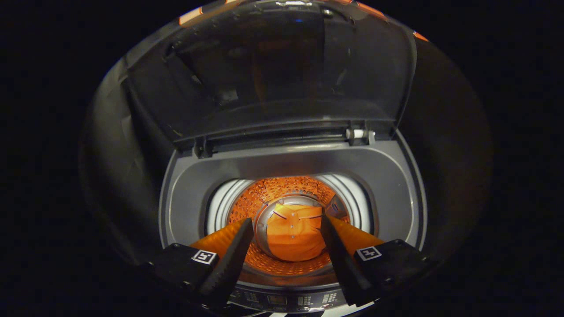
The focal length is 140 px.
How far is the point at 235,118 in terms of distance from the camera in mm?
175

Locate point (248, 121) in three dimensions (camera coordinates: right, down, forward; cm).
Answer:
(-5.1, -6.6, 18.1)

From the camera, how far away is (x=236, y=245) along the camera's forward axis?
0.297 ft

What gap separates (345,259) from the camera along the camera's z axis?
0.219 feet

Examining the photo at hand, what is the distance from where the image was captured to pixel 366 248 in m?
0.07

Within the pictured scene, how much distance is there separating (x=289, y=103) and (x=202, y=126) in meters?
0.13

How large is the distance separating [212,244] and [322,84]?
0.21 metres

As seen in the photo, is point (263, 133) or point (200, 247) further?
point (263, 133)

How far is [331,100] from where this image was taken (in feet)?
0.51

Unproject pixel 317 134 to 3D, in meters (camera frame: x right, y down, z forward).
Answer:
(0.044, -0.049, 0.196)

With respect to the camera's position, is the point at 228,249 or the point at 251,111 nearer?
the point at 228,249

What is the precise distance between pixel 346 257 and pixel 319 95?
0.18 m

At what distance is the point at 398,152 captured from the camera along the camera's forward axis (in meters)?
0.16

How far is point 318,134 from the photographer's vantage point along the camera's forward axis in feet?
0.65

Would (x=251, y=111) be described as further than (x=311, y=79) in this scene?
Yes

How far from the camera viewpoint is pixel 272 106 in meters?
0.16

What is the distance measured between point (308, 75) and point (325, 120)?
0.07 m

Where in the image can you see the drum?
(282, 189)
